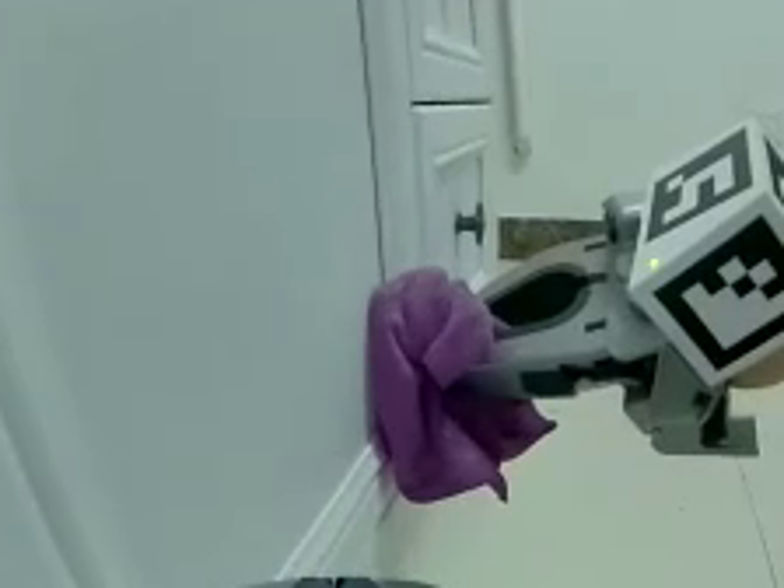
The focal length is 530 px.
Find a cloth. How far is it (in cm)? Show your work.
Position in the image: (435, 390)
Endpoints: (372, 427), (495, 361)
Size in pixels = √((495 - 372)² + (427 - 361)²) = 140 px
True size ≈ 7.4 cm
Depth = focal length × true size / size in pixels = 530 × 7.4 / 140 = 28.0 cm
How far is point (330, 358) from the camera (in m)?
0.234
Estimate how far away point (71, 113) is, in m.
0.101
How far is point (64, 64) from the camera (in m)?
0.097
